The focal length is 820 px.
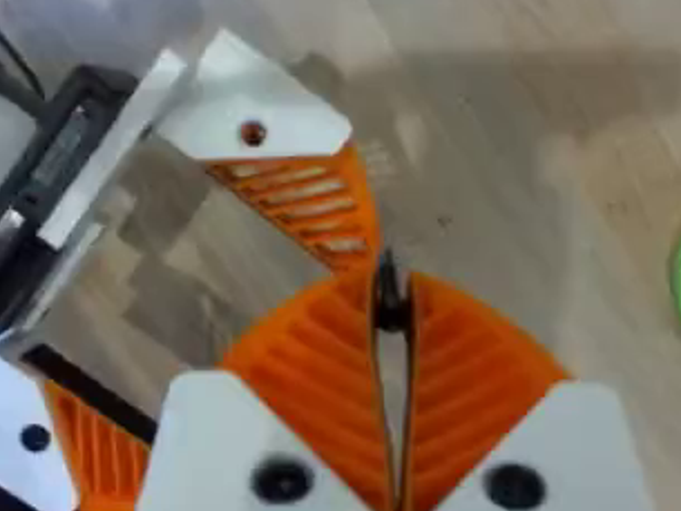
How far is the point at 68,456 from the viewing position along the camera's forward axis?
0.953ft

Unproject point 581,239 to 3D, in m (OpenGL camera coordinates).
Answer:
(0.129, 0.008, -0.434)

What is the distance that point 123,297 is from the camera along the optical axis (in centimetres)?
46.7

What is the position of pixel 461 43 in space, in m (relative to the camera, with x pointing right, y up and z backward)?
(0.062, 0.108, -0.417)

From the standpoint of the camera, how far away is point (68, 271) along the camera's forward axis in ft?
0.95

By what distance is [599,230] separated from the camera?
431 millimetres

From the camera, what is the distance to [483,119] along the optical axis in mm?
424

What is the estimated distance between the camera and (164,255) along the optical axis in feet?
1.51

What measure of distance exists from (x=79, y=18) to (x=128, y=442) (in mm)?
243

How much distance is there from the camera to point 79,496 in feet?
0.96

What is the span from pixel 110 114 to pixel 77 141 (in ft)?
0.04

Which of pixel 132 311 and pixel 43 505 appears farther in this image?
pixel 132 311

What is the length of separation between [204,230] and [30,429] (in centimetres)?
18.3

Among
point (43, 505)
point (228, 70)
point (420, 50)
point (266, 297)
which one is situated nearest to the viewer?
point (228, 70)

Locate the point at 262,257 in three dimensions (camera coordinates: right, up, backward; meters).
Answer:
(-0.043, -0.001, -0.454)

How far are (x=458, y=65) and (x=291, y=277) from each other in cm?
14.5

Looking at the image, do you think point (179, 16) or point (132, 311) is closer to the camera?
point (179, 16)

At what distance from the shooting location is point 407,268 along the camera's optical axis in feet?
1.46

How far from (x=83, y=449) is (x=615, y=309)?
286mm

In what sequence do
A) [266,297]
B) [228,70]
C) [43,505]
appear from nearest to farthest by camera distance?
1. [228,70]
2. [43,505]
3. [266,297]

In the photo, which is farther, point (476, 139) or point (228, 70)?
point (476, 139)

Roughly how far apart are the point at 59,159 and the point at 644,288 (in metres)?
0.31

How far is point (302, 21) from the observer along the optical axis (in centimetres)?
42.2
